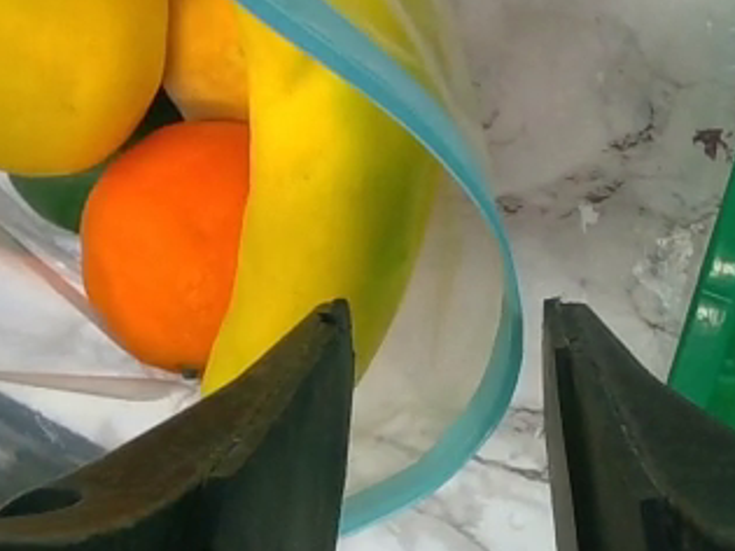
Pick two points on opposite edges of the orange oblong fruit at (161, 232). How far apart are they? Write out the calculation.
Actual size ~ 6.3 cm
Opposite edges: (144, 360), (176, 124)
Apparent size = sqrt((176 - 144)**2 + (360 - 124)**2) = 238 px
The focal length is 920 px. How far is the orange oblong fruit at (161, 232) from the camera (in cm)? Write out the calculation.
Depth = focal length * actual size / apparent size = 920 * 6.3 / 238 = 24.4 cm
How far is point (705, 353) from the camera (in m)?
0.22
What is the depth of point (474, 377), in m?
0.33
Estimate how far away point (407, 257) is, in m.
0.18
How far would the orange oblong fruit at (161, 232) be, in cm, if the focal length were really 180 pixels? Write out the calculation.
Depth = focal length * actual size / apparent size = 180 * 6.3 / 238 = 4.8 cm
